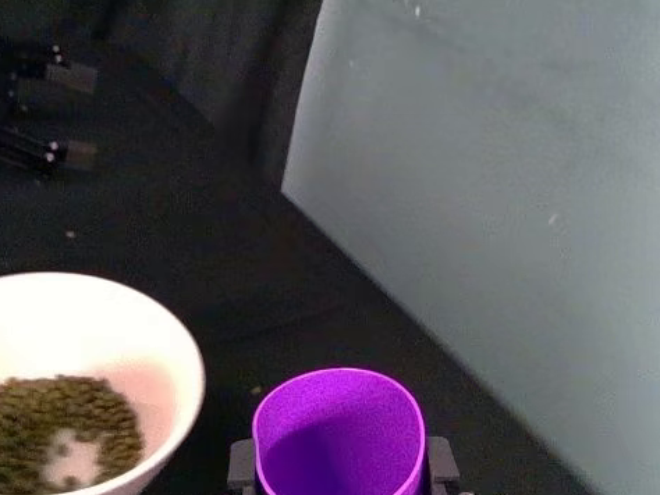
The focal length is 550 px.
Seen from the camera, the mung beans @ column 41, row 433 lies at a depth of 27.0 centimeters.
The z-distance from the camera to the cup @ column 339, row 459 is 17.7 centimeters.
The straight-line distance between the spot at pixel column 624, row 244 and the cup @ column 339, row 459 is 57.3 centimeters.
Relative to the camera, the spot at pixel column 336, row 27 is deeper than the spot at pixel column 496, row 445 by 51.2 centimeters.
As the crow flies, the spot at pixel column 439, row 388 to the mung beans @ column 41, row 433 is 27.9 centimeters.
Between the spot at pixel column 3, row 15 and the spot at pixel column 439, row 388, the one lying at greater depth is the spot at pixel column 3, row 15.
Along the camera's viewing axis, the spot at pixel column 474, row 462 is 37.9 centimeters out.
